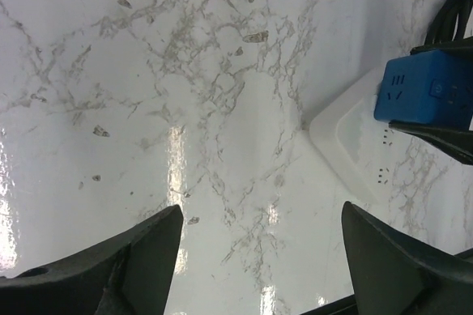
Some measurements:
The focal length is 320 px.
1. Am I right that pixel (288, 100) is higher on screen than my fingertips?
Yes.
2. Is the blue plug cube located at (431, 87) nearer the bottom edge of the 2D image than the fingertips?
No.
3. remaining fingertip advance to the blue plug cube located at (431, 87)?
Estimated 5.3 inches.
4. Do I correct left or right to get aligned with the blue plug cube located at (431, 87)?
right
